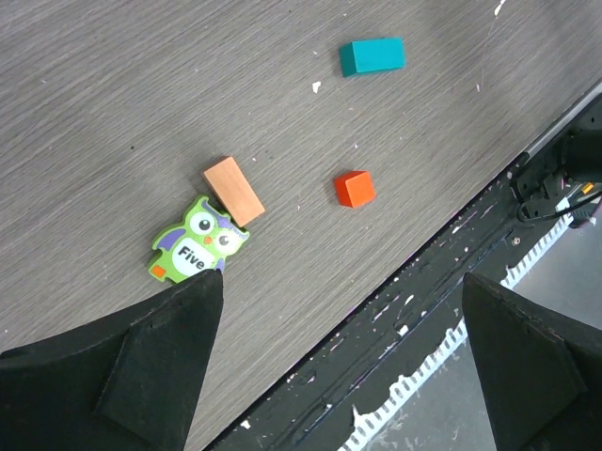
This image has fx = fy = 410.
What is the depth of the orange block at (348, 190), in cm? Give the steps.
True size ≈ 3.3 cm
Endpoints: (336, 195), (371, 183)
Apparent size = √((371 − 336)² + (195 − 183)²) = 37 px
Distance = focal length × true size / apparent size = 410 × 3.3 / 37 = 36.6 cm
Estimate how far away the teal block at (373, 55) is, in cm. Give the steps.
True size ≈ 5.5 cm
Endpoints: (340, 60), (402, 51)
Apparent size = √((402 − 340)² + (60 − 51)²) = 63 px
Distance = focal length × true size / apparent size = 410 × 5.5 / 63 = 35.8 cm
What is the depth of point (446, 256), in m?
0.443
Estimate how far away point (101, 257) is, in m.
0.293
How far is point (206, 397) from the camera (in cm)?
34.5
